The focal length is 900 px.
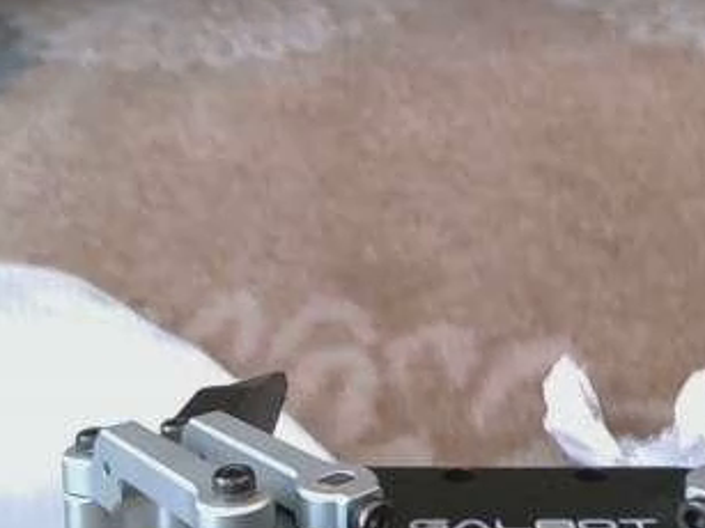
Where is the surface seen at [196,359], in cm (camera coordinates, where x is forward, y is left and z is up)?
(31.4, 5.1, -3.1)

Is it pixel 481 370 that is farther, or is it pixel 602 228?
pixel 602 228

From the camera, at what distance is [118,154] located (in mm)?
515

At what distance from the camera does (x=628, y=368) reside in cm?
32.0

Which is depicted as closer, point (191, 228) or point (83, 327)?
point (83, 327)

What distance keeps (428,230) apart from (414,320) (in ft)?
0.224

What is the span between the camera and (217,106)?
1.852 feet

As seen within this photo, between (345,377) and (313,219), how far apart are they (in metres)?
0.119

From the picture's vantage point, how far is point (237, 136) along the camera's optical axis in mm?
523

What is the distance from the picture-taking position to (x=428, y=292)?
37.2cm

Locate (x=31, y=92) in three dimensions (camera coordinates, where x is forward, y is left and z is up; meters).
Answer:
(0.611, 0.210, 0.114)

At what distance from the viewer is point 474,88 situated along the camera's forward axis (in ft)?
1.825

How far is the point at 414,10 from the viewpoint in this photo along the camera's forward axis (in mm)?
706

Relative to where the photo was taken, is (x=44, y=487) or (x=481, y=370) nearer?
(x=44, y=487)

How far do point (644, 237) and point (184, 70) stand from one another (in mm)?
362

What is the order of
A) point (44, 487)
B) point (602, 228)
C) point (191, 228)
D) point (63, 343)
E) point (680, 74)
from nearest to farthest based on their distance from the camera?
1. point (44, 487)
2. point (63, 343)
3. point (602, 228)
4. point (191, 228)
5. point (680, 74)

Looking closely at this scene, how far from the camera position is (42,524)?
0.270m

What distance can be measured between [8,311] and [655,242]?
260 mm

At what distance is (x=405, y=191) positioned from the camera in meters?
0.449

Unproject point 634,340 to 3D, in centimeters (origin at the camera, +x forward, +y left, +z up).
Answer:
(33.2, -10.6, -2.9)

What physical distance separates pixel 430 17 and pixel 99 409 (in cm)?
48.0

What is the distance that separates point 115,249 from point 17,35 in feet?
1.249

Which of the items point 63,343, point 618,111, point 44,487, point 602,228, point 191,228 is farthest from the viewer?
point 618,111
